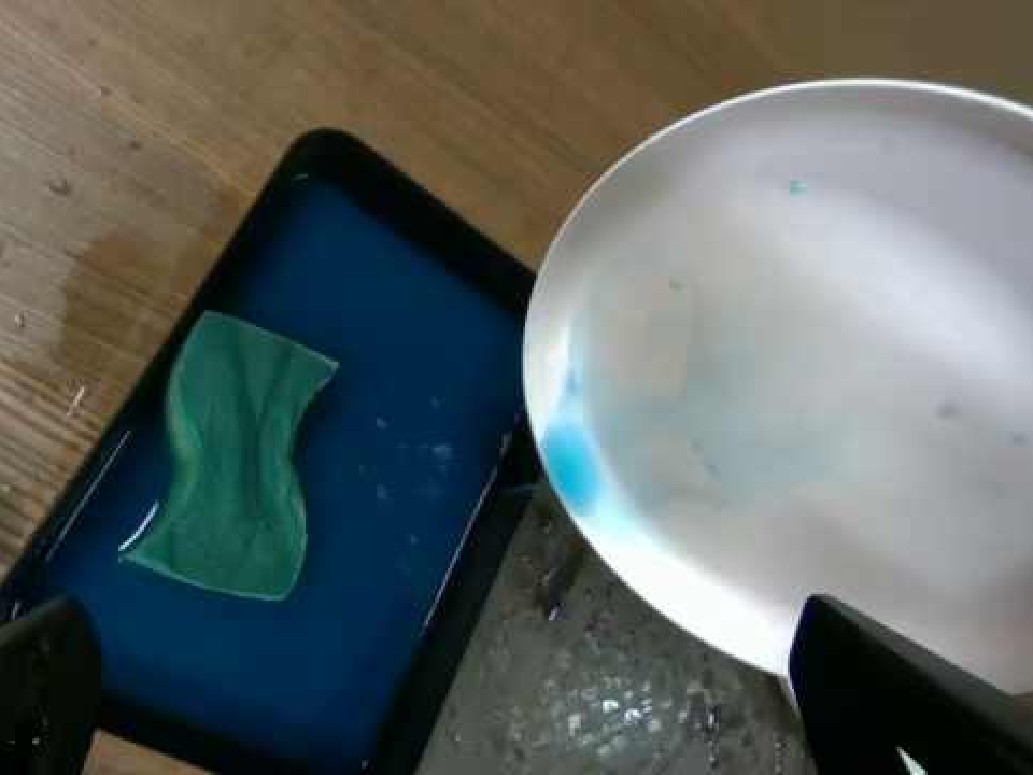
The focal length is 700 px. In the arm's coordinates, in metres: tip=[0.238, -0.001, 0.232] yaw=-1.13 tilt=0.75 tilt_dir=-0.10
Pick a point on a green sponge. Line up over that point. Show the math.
Green sponge: pixel (231, 457)
Where the gripper would land: (213, 545)
Offset right in the image ≈ 0.005 m
Offset up in the image ≈ 0.036 m
Image right, in the arm's axes = (cos(yaw), sin(yaw)) = (cos(-1.13), sin(-1.13)) = (0.427, -0.904)
Image up, in the arm's axes = (-sin(yaw), cos(yaw)) = (0.904, 0.427)
Move = offset right * image right + offset up * image up = 0.005 * (0.427, -0.904) + 0.036 * (0.904, 0.427) = (0.035, 0.011) m
Target = tip + move = (0.238, -0.001) + (0.035, 0.011) = (0.273, 0.010) m
Distance to move = sqrt(0.035^2 + 0.011^2) = 0.037 m
Lined up to begin with (within 0.02 m)? 0.037 >= 0.02, so no
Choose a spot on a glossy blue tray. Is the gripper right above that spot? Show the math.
Glossy blue tray: pixel (381, 302)
Where the gripper would land: (213, 545)
Offset right in the image ≈ 0.080 m
Offset up in the image ≈ 0.123 m
Image right, in the arm's axes = (cos(yaw), sin(yaw)) = (cos(-1.13), sin(-1.13)) = (0.427, -0.904)
Image up, in the arm's axes = (-sin(yaw), cos(yaw)) = (0.904, 0.427)
Move = offset right * image right + offset up * image up = 0.080 * (0.427, -0.904) + 0.123 * (0.904, 0.427) = (0.145, -0.020) m
Target = tip + move = (0.238, -0.001) + (0.145, -0.020) = (0.383, -0.021) m
Distance to move = sqrt(0.145^2 + (-0.020)^2) = 0.146 m
Lined up (within 0.02 m)? 0.146 >= 0.02, so no
